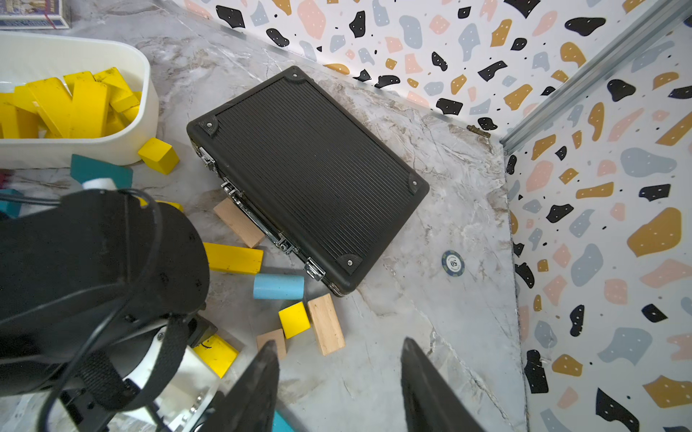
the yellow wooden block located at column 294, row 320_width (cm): 3
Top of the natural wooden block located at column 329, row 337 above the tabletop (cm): 3
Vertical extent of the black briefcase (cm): 6
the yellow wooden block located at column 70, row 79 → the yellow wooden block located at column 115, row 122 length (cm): 7
